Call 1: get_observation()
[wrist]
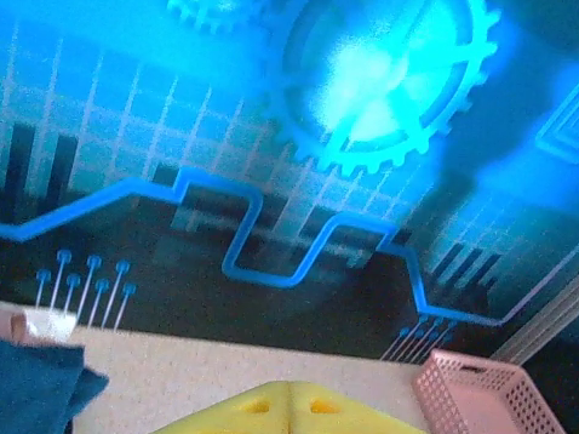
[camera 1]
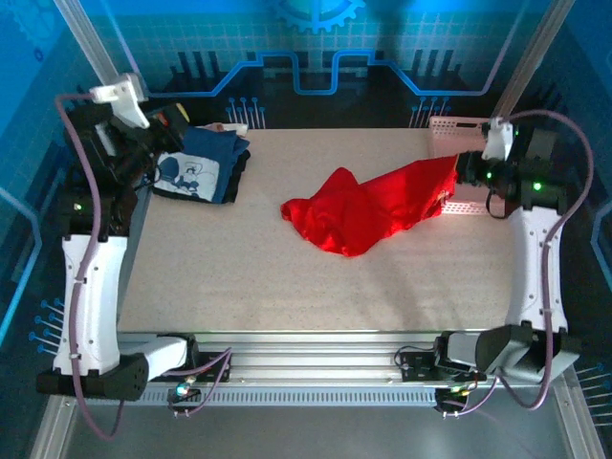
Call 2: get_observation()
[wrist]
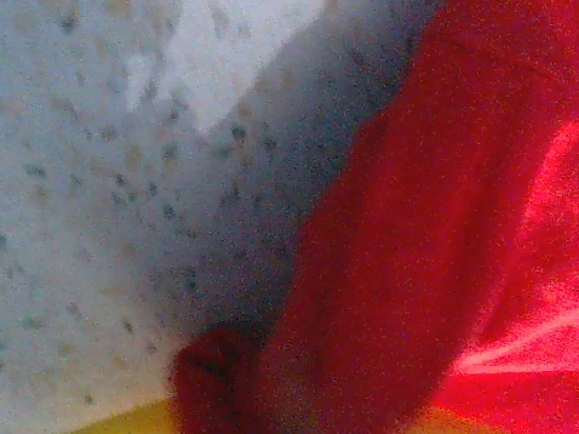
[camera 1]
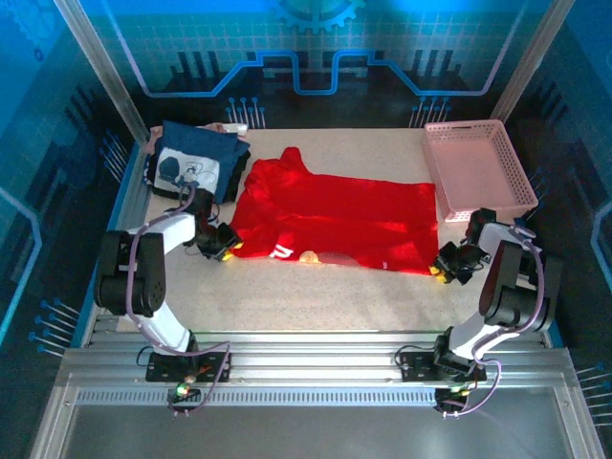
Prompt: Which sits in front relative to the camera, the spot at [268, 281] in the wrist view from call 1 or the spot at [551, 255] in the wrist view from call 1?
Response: the spot at [268, 281] in the wrist view from call 1

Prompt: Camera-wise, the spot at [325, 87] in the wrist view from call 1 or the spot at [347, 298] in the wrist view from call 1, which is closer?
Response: the spot at [325, 87] in the wrist view from call 1

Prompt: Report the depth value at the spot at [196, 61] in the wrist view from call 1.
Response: about 0.489 meters

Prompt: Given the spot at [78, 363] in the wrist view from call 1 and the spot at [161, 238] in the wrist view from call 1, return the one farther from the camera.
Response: the spot at [161, 238] in the wrist view from call 1

